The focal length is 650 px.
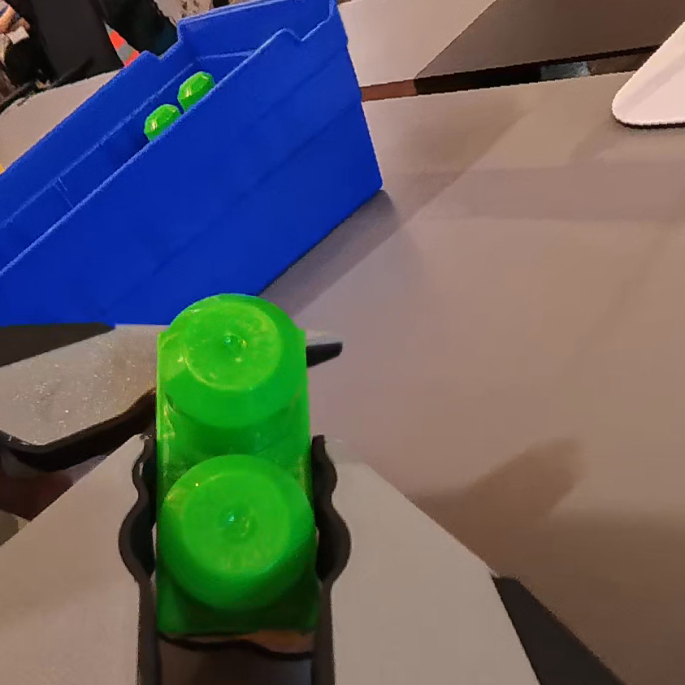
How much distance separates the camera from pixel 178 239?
352mm

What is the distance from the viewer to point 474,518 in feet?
0.713

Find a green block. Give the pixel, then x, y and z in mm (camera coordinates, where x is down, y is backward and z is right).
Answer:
(230, 535), at (31, -98, -18)

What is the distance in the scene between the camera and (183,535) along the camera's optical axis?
0.320 ft

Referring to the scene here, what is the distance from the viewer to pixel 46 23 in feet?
7.703

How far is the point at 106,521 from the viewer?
0.096 metres

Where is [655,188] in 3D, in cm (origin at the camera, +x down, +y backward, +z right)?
(-5.3, -31.3, 12.1)

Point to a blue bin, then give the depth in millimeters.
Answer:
(133, 215), 333 millimeters

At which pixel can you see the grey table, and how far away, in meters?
[639, 401], 0.230 meters

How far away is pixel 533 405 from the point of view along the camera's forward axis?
0.810 ft

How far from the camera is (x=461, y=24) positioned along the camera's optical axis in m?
0.564

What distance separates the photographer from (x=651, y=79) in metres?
0.373
